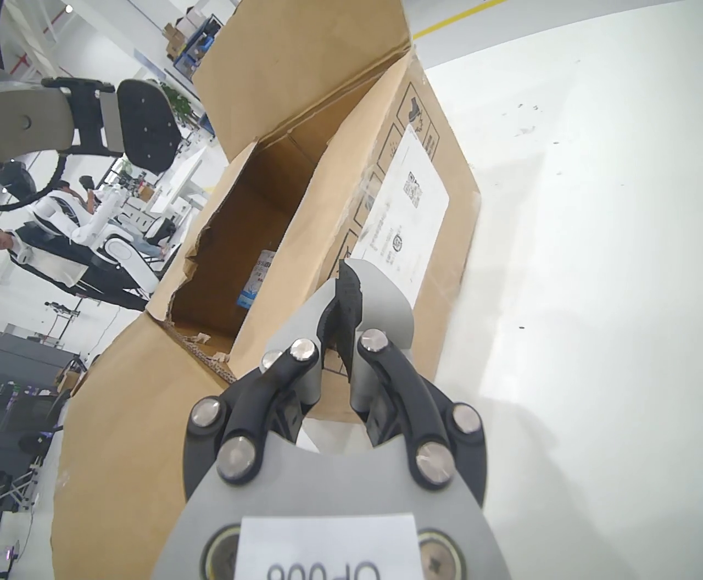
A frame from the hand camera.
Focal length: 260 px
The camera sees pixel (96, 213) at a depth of 153.8 cm.
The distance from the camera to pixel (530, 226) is 22.2 cm.
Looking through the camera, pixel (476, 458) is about 6.1 cm away.
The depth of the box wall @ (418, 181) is 17.9 cm.
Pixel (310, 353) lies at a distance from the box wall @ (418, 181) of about 14.6 cm.
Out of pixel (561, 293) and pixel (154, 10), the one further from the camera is pixel (154, 10).
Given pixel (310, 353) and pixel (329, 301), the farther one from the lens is pixel (329, 301).
